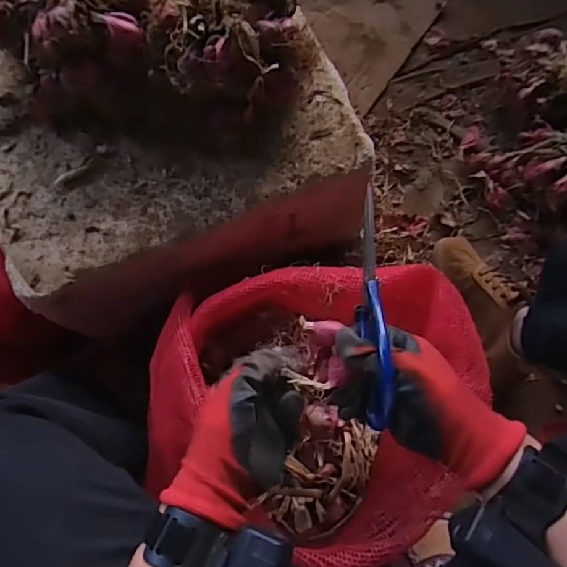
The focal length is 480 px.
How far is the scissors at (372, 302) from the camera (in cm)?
41.1
